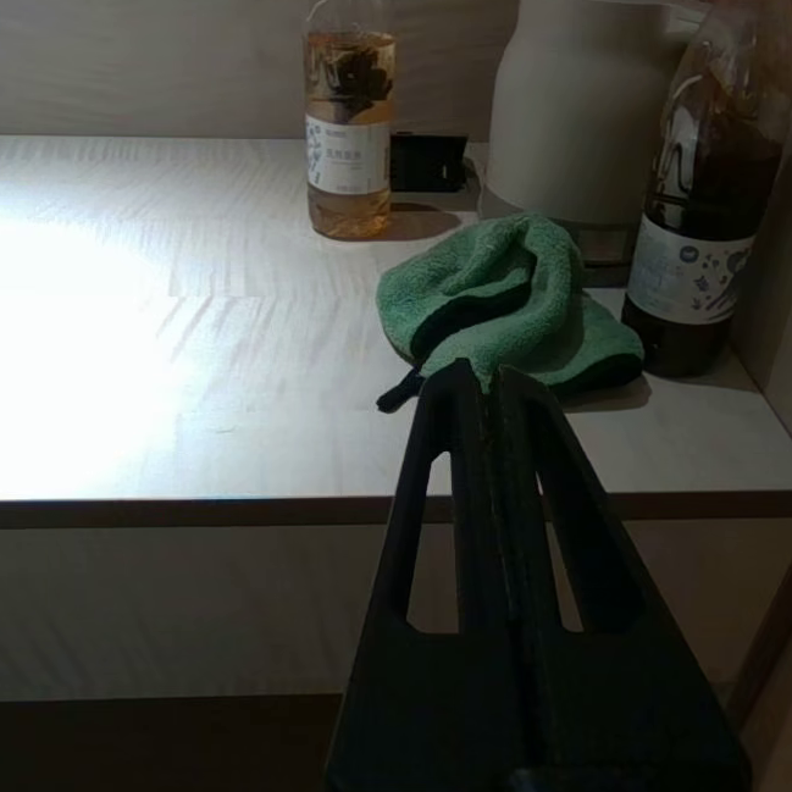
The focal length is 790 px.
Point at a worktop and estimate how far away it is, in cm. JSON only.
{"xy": [11, 349], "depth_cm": 47.5}
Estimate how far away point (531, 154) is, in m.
0.529
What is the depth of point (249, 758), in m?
0.897
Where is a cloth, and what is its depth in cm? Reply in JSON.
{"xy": [507, 303], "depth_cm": 47.6}
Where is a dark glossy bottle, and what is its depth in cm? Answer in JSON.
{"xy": [705, 189], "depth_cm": 40.6}
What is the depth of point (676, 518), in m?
0.414
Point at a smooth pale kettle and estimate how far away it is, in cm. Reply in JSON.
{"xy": [577, 98], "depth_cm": 49.2}
